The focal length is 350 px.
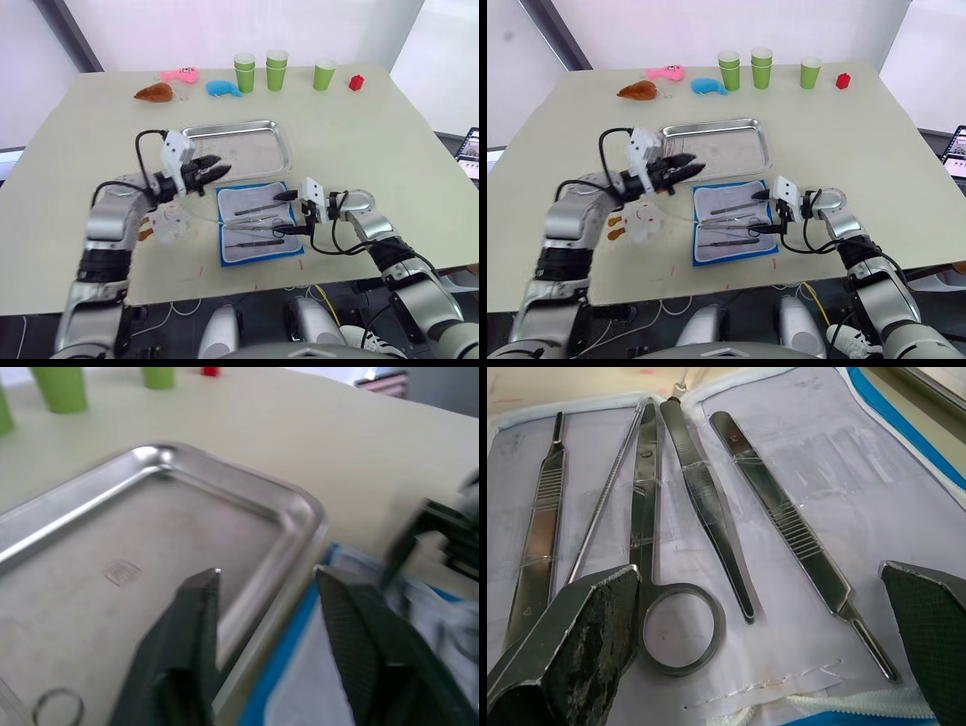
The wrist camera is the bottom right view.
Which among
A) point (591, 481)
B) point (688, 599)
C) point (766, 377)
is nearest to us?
point (688, 599)

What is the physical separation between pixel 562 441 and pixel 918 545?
14.8 cm

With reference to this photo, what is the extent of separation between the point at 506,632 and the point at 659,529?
0.180ft

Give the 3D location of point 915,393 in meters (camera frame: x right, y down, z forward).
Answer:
(0.087, -0.071, 0.161)

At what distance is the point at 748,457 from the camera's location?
137 millimetres

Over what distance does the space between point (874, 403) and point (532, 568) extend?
0.489 feet

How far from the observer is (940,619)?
0.072m

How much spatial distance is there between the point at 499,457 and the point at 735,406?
0.104 meters

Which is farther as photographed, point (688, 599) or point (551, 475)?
point (551, 475)

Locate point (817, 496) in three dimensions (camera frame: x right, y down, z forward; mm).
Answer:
(32, -17, 121)

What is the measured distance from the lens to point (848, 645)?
0.091 meters

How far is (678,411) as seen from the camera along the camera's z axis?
15.6 centimetres

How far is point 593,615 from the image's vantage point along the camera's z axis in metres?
0.071

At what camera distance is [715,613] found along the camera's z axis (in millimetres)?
98

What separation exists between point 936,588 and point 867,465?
66mm

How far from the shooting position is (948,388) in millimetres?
157

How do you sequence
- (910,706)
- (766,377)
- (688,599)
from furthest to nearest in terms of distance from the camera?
(766,377) > (688,599) > (910,706)

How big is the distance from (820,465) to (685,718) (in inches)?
3.81

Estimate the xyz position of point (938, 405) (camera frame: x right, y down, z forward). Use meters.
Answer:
(0.093, -0.062, 0.153)

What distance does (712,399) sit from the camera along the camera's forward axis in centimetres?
16.7

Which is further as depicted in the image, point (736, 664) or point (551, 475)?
point (551, 475)

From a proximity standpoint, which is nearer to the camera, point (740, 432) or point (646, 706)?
point (646, 706)

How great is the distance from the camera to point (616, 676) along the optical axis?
0.267ft
